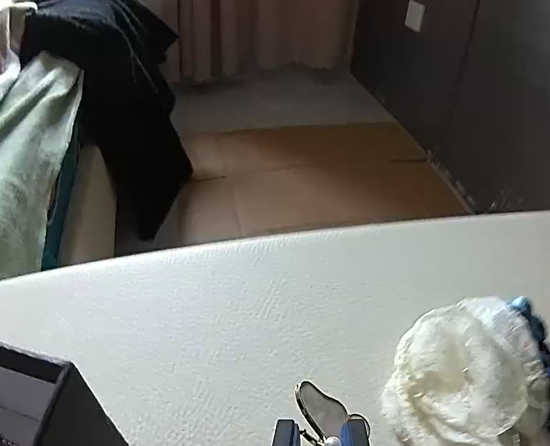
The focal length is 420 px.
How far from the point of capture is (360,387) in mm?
156

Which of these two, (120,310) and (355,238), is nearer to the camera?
(120,310)

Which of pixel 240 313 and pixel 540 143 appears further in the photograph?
pixel 540 143

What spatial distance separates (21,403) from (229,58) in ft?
4.700

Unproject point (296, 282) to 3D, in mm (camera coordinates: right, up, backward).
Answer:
(10, -28, -198)

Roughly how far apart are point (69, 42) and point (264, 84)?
3.317 ft

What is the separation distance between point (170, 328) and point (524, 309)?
158 mm

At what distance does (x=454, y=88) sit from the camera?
988 millimetres

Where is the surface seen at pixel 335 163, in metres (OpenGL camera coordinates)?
(0.154, 0.159, -1.099)

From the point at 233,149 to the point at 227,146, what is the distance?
0.073ft

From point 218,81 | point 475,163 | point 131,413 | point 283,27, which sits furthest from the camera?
point 218,81

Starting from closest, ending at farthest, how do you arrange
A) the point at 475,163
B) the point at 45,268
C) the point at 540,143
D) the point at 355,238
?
the point at 355,238
the point at 45,268
the point at 540,143
the point at 475,163

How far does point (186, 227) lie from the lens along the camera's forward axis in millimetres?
907

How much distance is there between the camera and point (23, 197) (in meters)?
0.320

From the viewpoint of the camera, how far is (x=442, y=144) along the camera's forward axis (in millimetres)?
1073

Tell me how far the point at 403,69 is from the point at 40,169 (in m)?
1.128

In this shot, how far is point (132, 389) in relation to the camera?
154mm

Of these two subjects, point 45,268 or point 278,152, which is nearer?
point 45,268

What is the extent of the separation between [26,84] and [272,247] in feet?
1.421

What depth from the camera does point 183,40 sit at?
1325mm

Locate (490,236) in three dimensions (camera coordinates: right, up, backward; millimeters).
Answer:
(126, -3, -228)

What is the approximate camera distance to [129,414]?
145 millimetres

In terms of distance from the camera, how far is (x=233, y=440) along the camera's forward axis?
5.46 inches
